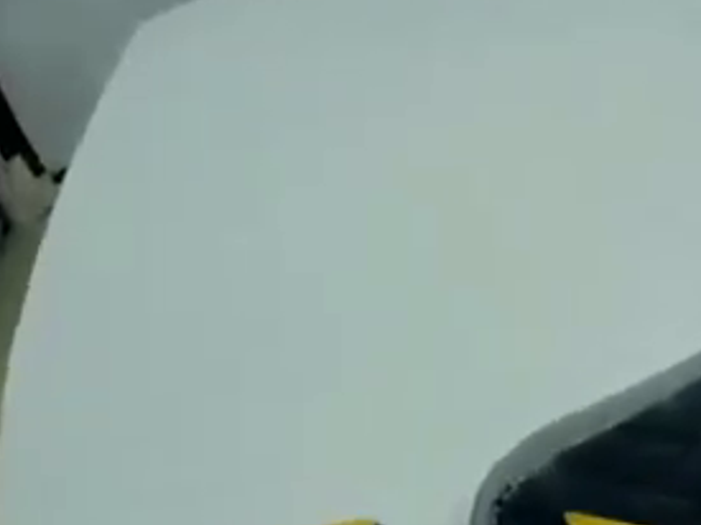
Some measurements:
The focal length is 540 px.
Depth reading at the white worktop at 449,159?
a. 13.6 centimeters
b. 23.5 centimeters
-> b
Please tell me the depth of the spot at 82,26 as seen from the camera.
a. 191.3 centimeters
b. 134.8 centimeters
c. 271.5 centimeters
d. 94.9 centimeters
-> a
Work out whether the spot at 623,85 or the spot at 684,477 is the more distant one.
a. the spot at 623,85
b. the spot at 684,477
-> a
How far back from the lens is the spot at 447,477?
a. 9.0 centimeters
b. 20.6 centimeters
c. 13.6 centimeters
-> c
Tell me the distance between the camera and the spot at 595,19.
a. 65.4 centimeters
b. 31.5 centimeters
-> b
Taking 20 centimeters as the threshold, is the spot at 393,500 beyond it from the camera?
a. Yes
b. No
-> b
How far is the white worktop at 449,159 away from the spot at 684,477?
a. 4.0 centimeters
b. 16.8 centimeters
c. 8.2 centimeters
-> b
